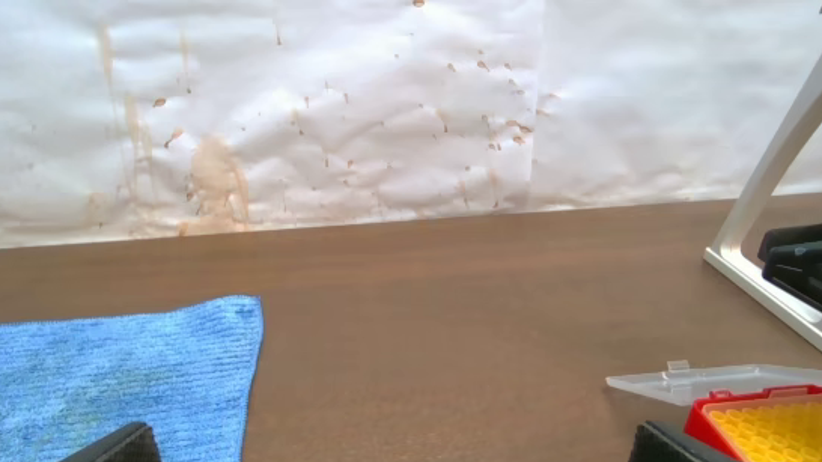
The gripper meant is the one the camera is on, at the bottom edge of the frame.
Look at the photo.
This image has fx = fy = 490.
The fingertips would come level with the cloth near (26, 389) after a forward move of 19.5 centimetres.
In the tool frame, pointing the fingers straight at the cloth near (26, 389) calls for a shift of 27.9 centimetres to the left and 16.4 centimetres down.
